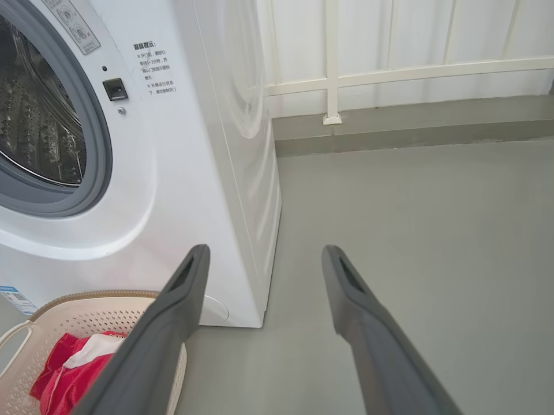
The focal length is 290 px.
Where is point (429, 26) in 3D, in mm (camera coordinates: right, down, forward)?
(566, -672, 1059)

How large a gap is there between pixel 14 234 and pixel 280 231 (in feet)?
1.967

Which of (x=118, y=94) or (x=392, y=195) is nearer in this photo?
(x=118, y=94)

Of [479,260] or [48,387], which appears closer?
[48,387]

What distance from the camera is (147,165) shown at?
362 millimetres

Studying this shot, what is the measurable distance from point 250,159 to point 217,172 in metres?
0.165

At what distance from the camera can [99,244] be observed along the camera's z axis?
466 mm

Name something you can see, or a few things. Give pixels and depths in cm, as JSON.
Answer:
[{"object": "low kerb", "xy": [435, 129], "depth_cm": 111.1}, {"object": "white railing", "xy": [435, 69], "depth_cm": 109.6}]

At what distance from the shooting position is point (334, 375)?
0.480 metres

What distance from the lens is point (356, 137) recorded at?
3.687 feet

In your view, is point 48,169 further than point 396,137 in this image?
No

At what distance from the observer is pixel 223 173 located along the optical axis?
36.1 centimetres

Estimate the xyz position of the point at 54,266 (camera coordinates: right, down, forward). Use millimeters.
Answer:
(-417, 112, 490)

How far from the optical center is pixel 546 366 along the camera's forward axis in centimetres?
45.3

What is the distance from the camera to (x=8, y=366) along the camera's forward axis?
0.432 metres

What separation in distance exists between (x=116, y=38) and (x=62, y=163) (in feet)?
1.432

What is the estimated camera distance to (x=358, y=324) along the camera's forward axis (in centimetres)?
7.5

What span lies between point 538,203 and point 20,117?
1.287m
